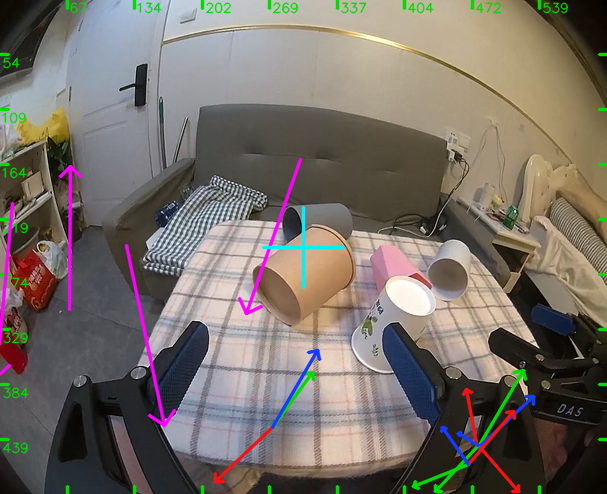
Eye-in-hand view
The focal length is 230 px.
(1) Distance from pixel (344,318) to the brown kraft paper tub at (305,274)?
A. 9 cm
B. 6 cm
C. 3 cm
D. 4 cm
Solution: A
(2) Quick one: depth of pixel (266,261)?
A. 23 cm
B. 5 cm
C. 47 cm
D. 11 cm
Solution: A
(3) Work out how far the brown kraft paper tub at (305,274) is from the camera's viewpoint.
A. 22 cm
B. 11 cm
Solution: A
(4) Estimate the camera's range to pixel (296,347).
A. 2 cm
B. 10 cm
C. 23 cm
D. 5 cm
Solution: C
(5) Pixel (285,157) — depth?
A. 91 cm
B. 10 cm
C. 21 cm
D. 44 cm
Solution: A
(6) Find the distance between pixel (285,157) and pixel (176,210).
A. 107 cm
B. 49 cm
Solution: B
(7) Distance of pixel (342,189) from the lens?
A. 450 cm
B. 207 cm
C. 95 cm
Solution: C
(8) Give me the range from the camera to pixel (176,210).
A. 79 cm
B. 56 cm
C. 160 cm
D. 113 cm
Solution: A
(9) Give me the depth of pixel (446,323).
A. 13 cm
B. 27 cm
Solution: B
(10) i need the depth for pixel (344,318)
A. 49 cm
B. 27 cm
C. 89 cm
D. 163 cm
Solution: B
